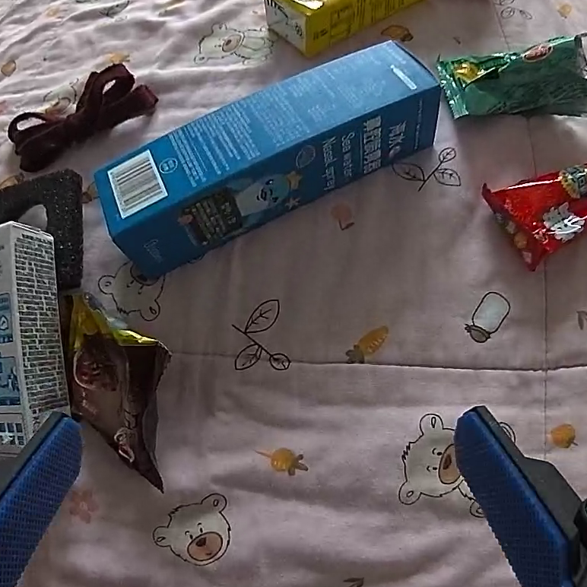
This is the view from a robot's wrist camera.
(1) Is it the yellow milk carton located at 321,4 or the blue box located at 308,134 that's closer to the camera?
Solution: blue box
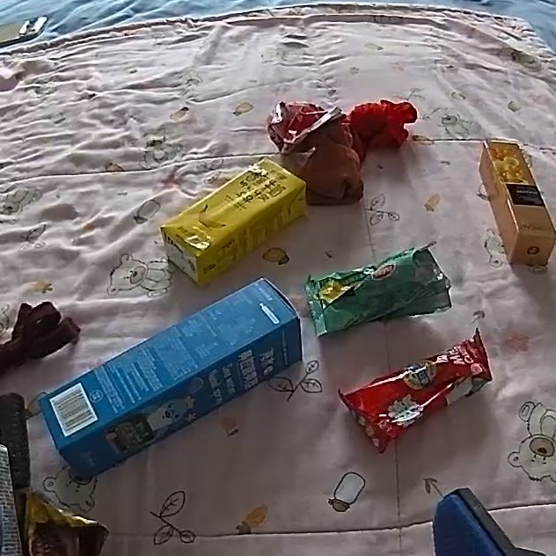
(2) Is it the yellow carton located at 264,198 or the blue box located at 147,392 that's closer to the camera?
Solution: blue box
